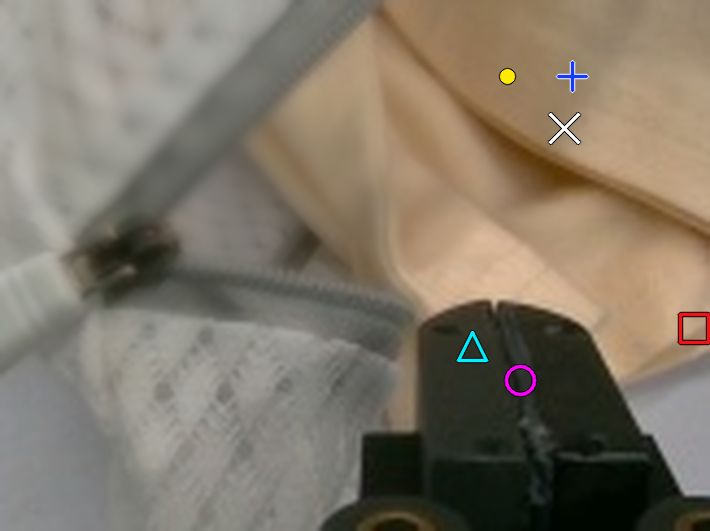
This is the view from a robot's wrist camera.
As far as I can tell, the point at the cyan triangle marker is 10.3 cm from the camera.
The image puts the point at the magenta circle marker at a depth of 9.4 cm.
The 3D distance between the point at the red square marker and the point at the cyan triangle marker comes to 10.8 cm.
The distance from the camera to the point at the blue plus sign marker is 20.3 cm.
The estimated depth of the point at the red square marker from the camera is 19.3 cm.
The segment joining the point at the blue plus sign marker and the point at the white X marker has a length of 1.2 cm.
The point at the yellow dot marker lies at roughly 20.8 cm from the camera.
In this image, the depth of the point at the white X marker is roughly 20.1 cm.
